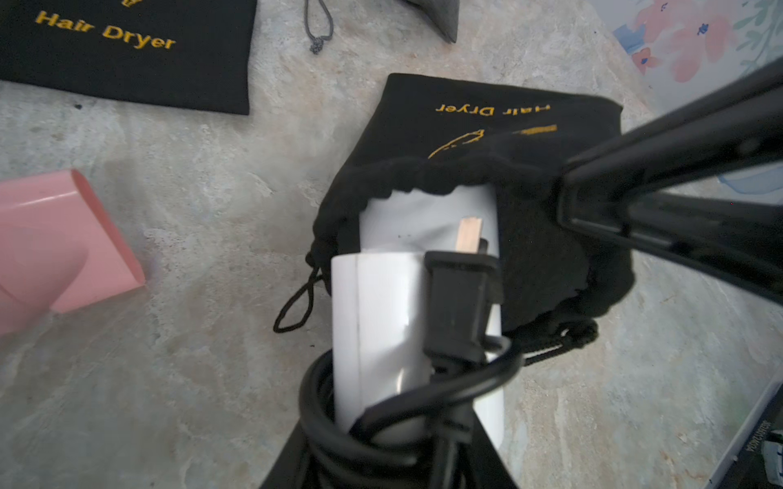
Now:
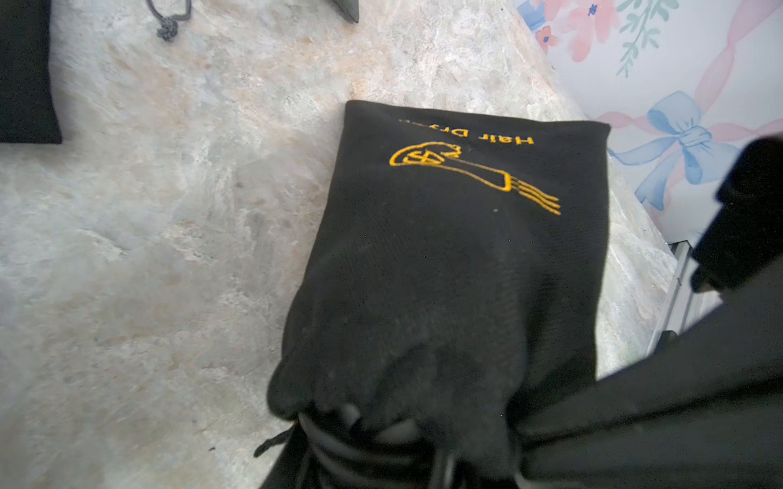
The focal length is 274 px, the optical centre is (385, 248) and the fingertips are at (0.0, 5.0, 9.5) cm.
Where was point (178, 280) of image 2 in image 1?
[304, 219]
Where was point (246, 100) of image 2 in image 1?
[362, 98]
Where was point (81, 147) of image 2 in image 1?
[256, 120]
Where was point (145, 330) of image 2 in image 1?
[279, 248]
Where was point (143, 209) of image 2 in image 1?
[287, 165]
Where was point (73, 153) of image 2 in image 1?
[251, 123]
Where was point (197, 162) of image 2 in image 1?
[325, 138]
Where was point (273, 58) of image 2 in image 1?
[385, 68]
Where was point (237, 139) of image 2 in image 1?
[353, 125]
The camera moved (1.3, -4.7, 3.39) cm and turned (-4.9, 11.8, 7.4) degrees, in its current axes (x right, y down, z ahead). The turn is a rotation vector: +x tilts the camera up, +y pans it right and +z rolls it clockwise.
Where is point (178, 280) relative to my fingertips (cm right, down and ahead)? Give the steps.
In image 1: (304, 219)
Lens distortion: small
Without the rotation = (304, 219) rotated by (4.9, -11.8, -7.4) degrees = (231, 207)
Parallax in y = 207 − 280 = -73 px
Pixels from centre = 207 − 248 = -41 px
Depth = (focal length × move down − pixels from centre × move ahead) / parallax = (274 × (-4.7) − (-41) × 3.39) / (-73) = (-1287.8 − (-138.99)) / (-73) = -1148.81 / (-73) = 15.7 cm
Right of the camera ≈ -11.9 cm
Down from the camera ≈ 1.7 cm
From the fingertips = (right, down, depth) − fingertips = (-11.9, 1.7, 15.7) − (0.0, 5.0, 9.5) = (-11.9, -3.3, 6.2) cm
Is that point where the fingertips would close? no
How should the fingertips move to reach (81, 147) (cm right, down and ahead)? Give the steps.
In image 1: (256, 120)
Lens distortion: small
Without the rotation = (256, 120) rotated by (4.9, -11.8, -7.4) degrees = (149, 94)
Parallax in x = 149 − 81 = 68 px
Pixels from centre = 149 − 385 = -236 px
Depth = (focal length × move right − pixels from centre × move ahead) / parallax = (274 × 1.3 − (-236) × 3.39) / 68 = (356.2 − (-800.04)) / 68 = 1156.24 / 68 = 17.0 cm
Right of the camera ≈ -18.9 cm
Down from the camera ≈ -6.0 cm
From the fingertips = (right, down, depth) − fingertips = (-18.9, -6.0, 17.0) − (0.0, 5.0, 9.5) = (-18.9, -11.0, 7.5) cm
Is that point where the fingertips would close? no
